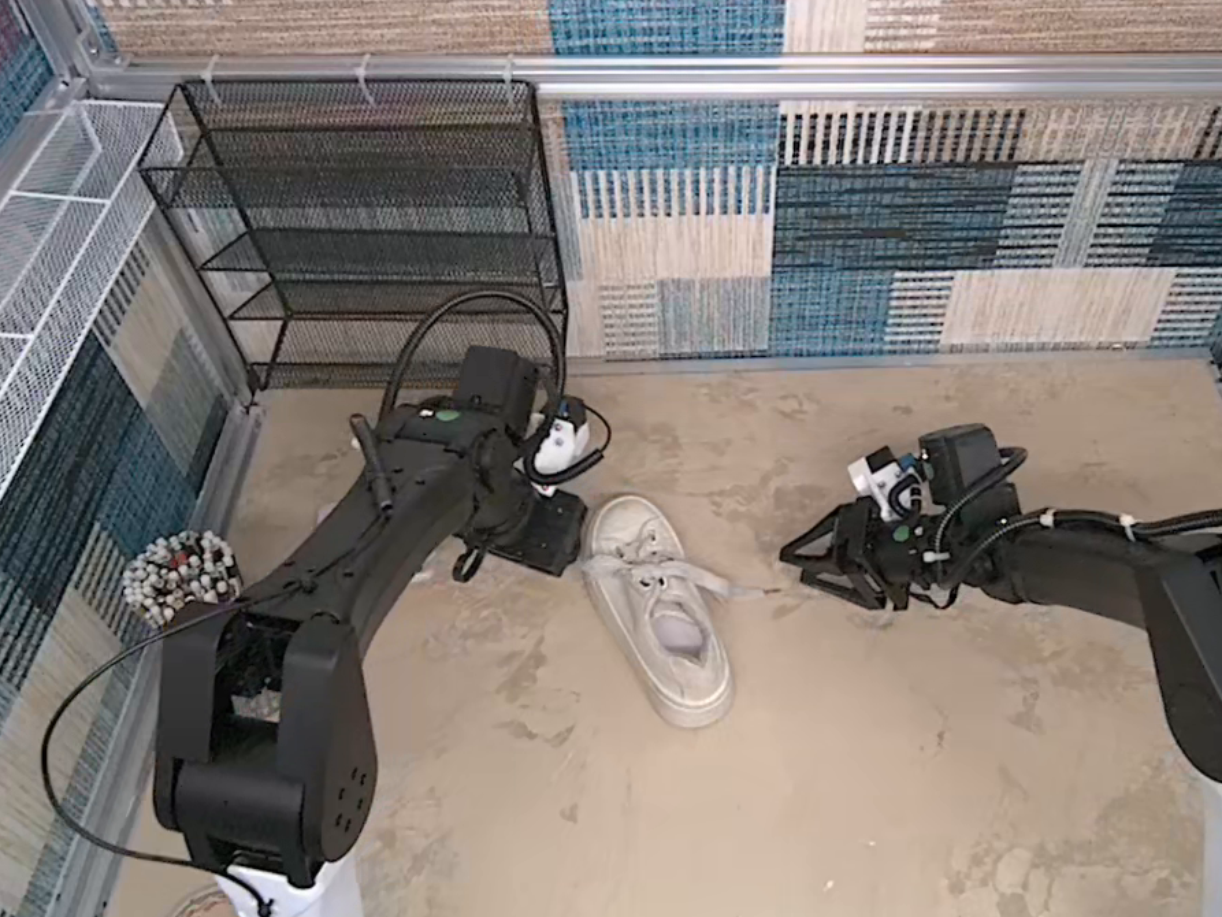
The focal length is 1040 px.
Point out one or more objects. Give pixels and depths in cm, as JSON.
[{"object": "black mesh shelf rack", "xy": [351, 236], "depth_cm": 111.9}]
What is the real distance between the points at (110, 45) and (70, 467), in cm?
38.2
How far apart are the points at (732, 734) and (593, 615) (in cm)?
17.9
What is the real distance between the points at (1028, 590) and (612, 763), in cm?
39.9
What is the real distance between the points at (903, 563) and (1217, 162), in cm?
56.0
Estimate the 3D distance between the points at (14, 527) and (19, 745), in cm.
18.0
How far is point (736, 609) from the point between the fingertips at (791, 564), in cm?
8.0
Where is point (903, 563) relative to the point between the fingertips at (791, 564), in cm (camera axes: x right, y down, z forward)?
8.9, -1.0, -8.8
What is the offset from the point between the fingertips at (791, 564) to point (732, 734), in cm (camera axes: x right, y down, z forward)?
-5.7, 15.1, -3.8
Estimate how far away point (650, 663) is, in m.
0.93
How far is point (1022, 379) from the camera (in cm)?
121.6
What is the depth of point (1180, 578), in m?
0.58
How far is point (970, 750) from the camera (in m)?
0.93
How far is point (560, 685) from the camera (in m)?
0.97
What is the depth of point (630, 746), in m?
0.94
